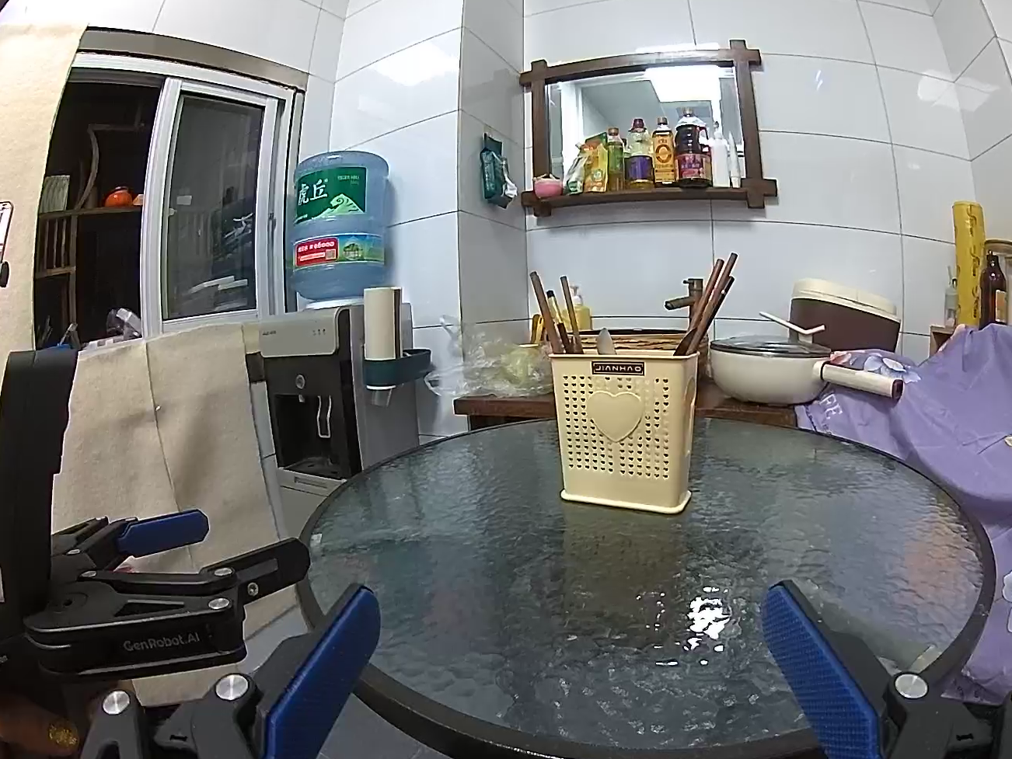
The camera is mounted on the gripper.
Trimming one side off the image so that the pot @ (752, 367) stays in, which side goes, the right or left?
left
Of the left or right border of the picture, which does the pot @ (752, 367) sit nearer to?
right
